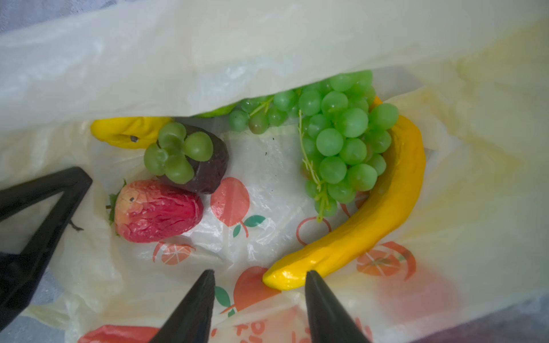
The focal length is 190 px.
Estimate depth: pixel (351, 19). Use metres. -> 0.067 metres
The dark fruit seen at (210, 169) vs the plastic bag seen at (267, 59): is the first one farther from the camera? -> yes
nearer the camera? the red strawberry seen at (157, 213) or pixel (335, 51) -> pixel (335, 51)
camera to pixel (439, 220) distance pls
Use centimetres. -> 13.4 centimetres
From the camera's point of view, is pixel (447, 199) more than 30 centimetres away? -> no
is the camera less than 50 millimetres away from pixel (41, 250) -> no
